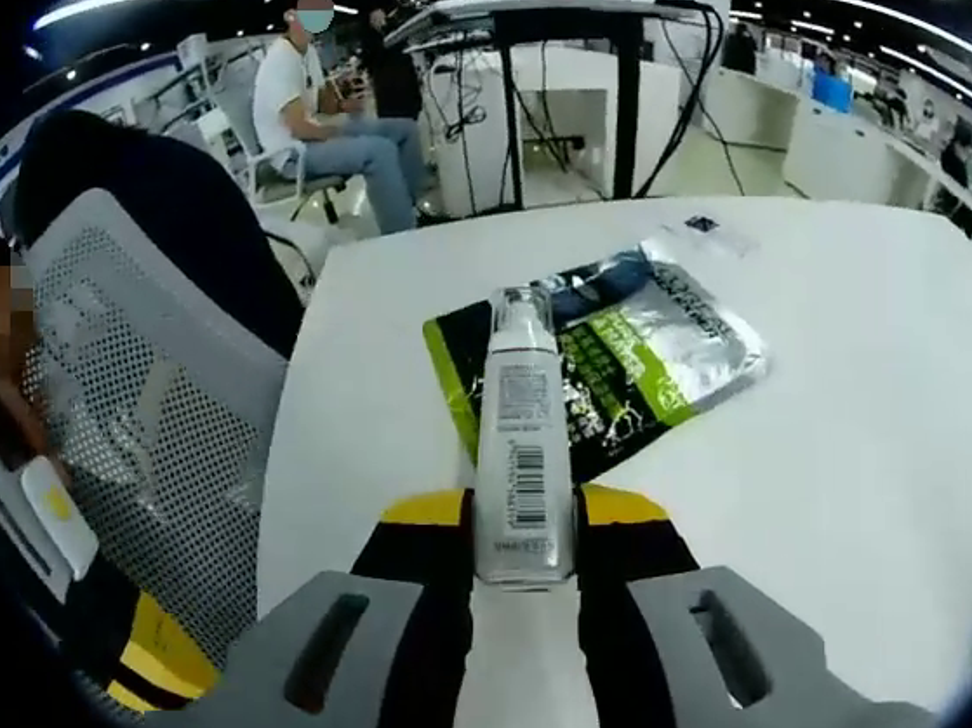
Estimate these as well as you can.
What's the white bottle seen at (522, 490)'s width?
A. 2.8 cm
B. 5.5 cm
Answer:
A
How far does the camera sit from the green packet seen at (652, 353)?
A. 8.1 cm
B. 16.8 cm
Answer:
B
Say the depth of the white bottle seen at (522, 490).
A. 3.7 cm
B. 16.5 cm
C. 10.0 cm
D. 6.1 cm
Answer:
C
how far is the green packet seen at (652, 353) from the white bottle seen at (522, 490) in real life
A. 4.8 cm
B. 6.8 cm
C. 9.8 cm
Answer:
C
